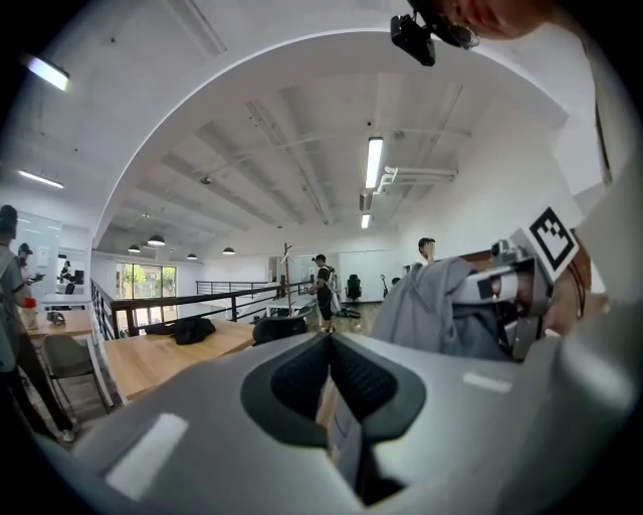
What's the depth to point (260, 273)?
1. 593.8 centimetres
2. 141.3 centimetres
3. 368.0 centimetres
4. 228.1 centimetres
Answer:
1
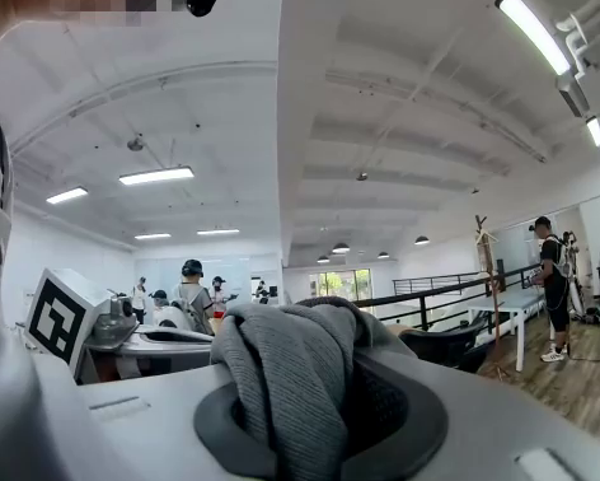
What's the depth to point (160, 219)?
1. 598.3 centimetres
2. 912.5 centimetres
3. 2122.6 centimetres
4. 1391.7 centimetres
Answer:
1
